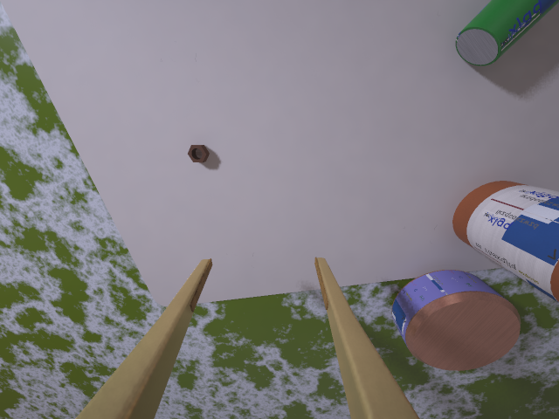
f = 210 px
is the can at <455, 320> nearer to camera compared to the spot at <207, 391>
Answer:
Yes
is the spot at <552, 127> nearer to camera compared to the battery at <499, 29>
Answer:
No
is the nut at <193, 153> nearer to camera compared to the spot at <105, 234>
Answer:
Yes
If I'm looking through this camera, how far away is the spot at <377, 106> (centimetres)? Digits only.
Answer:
14.4
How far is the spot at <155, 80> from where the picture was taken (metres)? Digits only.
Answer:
0.148
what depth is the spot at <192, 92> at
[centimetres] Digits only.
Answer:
14.9
